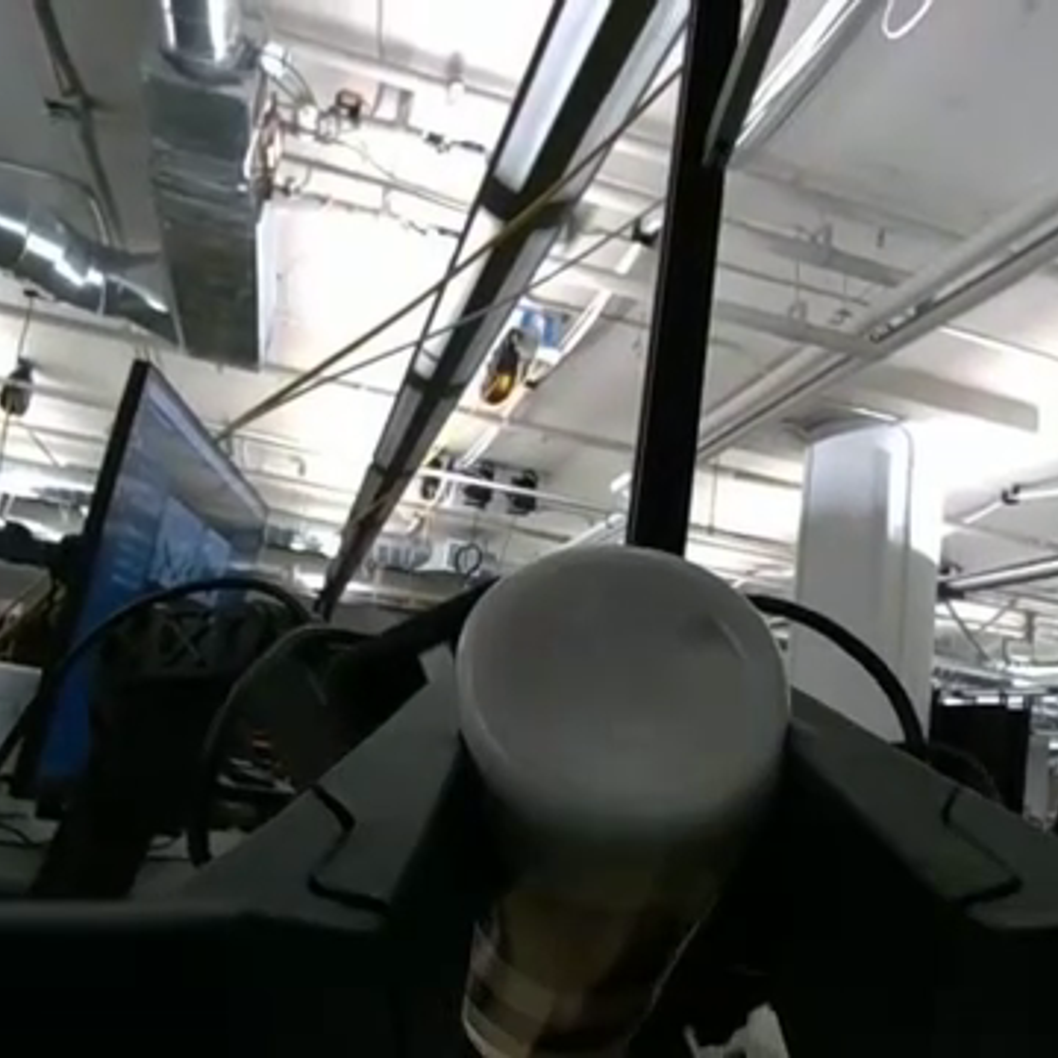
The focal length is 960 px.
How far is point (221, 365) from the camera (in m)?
4.20
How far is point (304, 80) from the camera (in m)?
2.89
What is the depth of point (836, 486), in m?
4.20
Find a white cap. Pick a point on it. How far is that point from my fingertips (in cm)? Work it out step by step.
Where the fingertips would meet: at (608, 704), depth ~ 11.0 cm
White cap: at (621, 700), depth ~ 8.4 cm
Forward = object depth - fingertip depth = 8.4 - 11.0 = -2.6 cm
Right of the fingertips ~ -0.1 cm
Down from the fingertips ~ -0.5 cm
Total distance = sqrt(forward**2 + right**2 + down**2) = sqrt((-2.6)**2 + (-0.1)**2 + (-0.5)**2) = 2.6 cm
